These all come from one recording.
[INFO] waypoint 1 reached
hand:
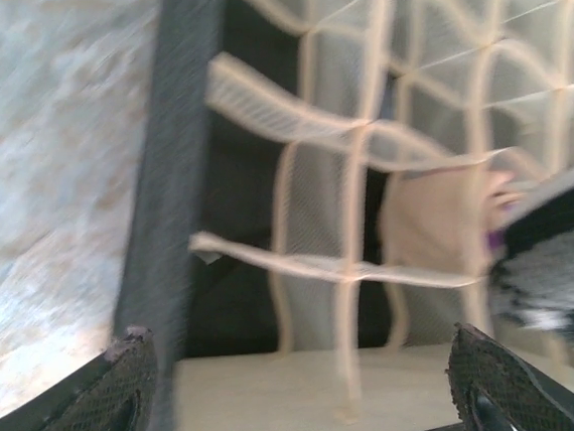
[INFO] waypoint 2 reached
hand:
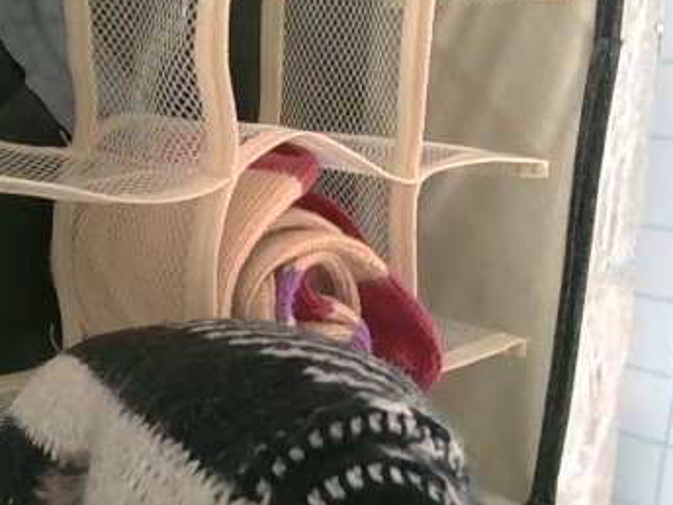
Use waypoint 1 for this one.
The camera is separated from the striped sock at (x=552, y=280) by 12 cm.
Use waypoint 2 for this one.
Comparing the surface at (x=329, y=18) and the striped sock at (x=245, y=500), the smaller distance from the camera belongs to the striped sock at (x=245, y=500).
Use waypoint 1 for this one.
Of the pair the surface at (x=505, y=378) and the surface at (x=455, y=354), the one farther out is the surface at (x=455, y=354).
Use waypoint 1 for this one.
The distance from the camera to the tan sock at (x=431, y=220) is 23 cm.
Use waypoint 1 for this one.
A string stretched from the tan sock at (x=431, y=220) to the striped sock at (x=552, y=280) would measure 12 cm.
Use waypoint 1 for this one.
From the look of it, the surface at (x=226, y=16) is 22 cm from the camera.
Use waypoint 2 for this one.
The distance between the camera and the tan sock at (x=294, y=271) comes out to 18 cm.
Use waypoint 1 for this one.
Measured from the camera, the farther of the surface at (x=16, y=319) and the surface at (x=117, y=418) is the surface at (x=16, y=319).
